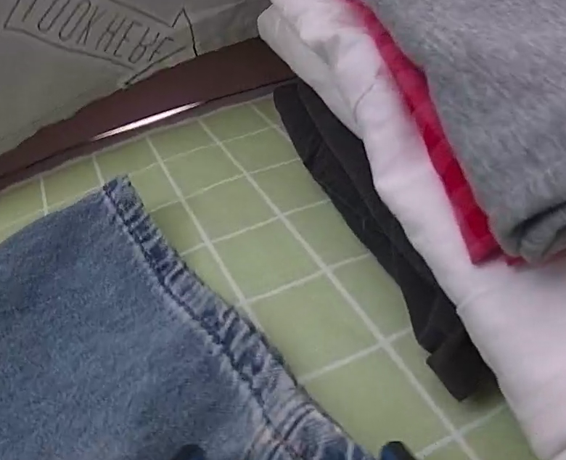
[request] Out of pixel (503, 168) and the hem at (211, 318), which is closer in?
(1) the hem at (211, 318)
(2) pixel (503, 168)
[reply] (2)
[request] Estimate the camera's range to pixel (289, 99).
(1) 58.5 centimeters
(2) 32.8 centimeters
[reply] (2)
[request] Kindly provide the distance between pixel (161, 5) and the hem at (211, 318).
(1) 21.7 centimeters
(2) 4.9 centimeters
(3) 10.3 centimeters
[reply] (1)
